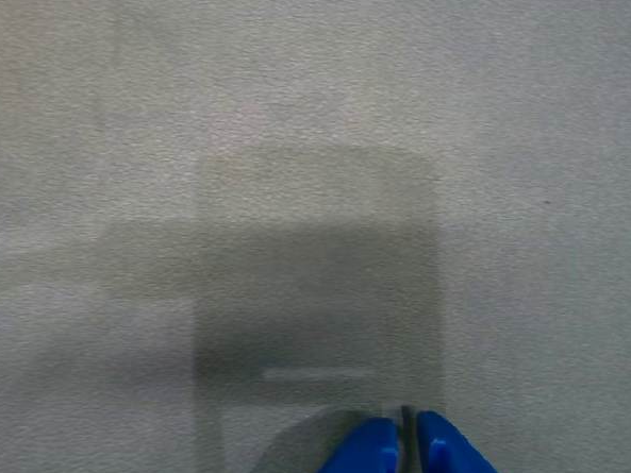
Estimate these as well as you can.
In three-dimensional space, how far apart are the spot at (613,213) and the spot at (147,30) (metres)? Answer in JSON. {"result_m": 0.124}
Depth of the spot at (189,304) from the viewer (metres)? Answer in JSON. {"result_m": 0.088}
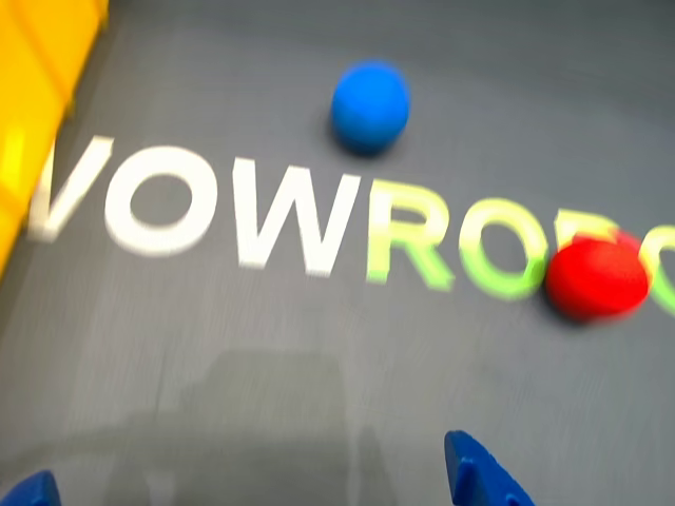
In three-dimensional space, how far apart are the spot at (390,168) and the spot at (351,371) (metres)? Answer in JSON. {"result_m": 0.092}
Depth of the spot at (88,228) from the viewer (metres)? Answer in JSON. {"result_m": 0.142}
